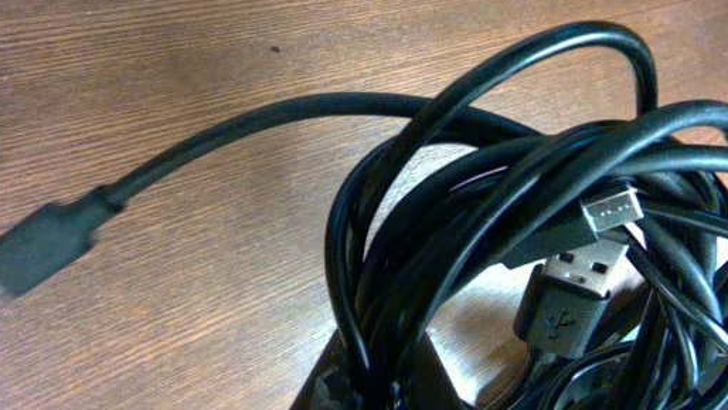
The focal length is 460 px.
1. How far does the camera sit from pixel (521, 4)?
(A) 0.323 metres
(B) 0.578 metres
(A) 0.323 metres
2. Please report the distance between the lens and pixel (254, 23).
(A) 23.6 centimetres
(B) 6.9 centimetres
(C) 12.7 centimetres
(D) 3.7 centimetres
(A) 23.6 centimetres
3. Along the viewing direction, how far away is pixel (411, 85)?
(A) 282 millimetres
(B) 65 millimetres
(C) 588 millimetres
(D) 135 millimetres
(A) 282 millimetres
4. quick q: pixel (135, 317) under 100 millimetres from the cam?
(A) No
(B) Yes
(A) No
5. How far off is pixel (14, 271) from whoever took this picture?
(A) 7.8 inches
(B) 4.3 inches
(A) 7.8 inches
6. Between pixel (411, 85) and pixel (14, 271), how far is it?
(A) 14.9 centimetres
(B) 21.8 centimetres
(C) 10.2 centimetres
(B) 21.8 centimetres
